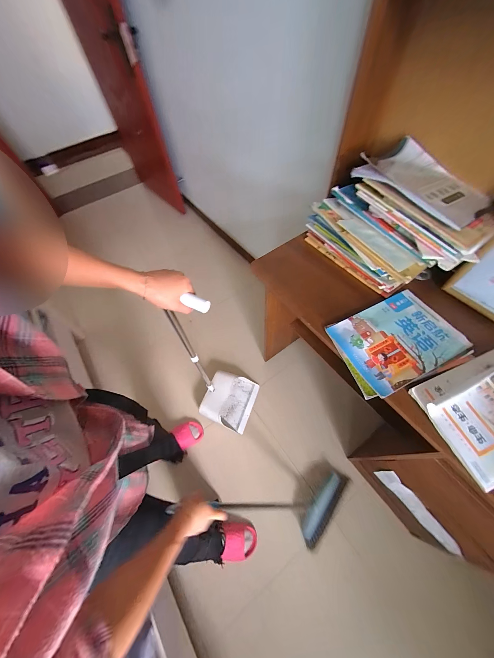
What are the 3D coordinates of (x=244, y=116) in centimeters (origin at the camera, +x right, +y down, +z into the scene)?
(-1.3, -100.8, 108.8)

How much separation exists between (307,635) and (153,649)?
528 millimetres

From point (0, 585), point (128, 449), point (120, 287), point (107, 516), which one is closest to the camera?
point (0, 585)

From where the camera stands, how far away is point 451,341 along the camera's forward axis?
512 mm

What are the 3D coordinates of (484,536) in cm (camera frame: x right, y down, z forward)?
(53.7, 47.0, 51.8)

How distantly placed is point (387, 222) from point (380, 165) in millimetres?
129

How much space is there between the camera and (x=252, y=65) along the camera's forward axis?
0.781 metres

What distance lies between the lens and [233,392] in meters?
1.179

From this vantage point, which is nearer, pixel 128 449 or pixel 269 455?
pixel 128 449

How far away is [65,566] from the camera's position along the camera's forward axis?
17.5 cm

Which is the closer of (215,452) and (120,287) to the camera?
(120,287)

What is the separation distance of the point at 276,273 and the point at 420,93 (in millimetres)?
556

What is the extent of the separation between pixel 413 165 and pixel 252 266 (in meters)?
0.461

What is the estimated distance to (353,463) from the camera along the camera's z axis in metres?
0.976

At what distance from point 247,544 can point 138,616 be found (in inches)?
29.61

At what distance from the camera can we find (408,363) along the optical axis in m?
0.496

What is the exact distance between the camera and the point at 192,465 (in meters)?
1.056

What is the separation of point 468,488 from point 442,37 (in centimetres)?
94.1

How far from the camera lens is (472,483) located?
0.484 metres

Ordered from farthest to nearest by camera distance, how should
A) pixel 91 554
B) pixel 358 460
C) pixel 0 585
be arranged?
pixel 358 460
pixel 91 554
pixel 0 585

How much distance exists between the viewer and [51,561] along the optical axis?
12.4cm

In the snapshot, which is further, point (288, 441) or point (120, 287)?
point (288, 441)

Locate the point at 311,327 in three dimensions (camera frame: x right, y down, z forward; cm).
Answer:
(16.3, -0.3, 58.1)
